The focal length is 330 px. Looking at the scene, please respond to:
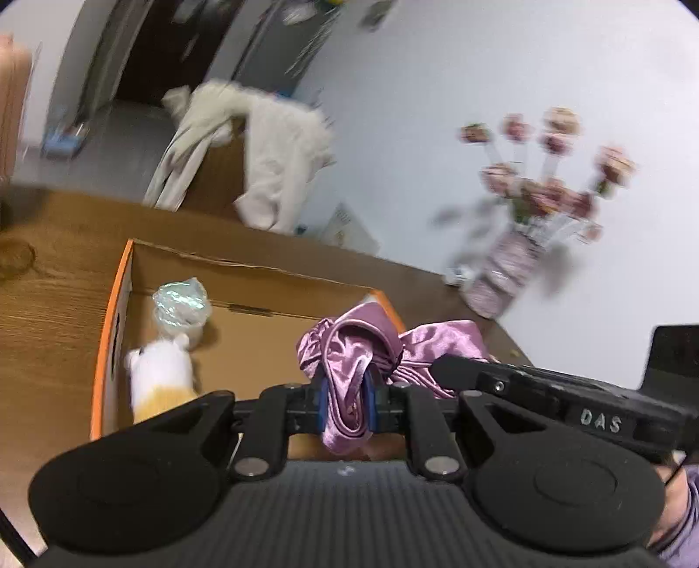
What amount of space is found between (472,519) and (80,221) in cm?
53.4

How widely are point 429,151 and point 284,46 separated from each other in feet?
6.816

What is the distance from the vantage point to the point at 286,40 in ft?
7.146

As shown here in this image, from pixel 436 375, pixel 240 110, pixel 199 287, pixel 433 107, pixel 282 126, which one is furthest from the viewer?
pixel 433 107

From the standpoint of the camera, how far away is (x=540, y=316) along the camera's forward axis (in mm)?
779

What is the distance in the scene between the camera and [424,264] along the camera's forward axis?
45.22 inches

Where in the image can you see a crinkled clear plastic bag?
(181, 302)

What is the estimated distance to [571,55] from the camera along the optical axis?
66.9 centimetres

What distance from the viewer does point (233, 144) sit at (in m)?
0.929

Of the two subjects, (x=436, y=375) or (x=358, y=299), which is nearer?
(x=436, y=375)

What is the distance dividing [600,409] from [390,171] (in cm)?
139.2

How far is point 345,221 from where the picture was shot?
1.570 meters

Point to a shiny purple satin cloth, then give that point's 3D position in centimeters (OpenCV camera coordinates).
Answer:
(350,350), at (0.1, 2.9, 15.9)

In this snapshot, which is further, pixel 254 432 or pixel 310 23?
pixel 310 23

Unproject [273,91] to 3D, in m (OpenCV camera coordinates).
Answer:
(-0.682, -1.803, 2.481)

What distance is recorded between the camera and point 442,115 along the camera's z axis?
45.03 inches

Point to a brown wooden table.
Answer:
(48, 306)

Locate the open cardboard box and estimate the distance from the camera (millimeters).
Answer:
(262, 280), 386 millimeters

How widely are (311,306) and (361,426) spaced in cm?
31.3

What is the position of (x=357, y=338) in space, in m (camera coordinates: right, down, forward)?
(0.004, 0.024, 0.164)

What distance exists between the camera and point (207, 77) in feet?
11.032
